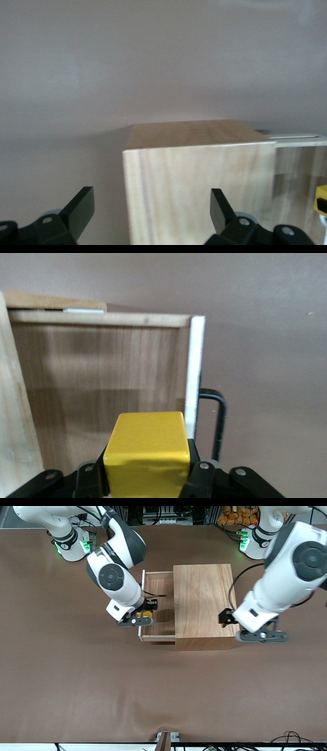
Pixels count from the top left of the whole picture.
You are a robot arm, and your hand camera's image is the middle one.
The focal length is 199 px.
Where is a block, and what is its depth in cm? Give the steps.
Position in the image: (148, 451)
Edges: (103, 454), (189, 454)
Size in pixels = 189 - 103 = 86 px
Real size ≈ 5.2 cm
Depth = focal length * real size / size in pixels = 199 * 5.2 / 86 = 12.0 cm
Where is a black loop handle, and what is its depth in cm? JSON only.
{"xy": [219, 416], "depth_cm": 20.7}
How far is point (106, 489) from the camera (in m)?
0.120
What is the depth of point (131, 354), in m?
0.187
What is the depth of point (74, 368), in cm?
19.1
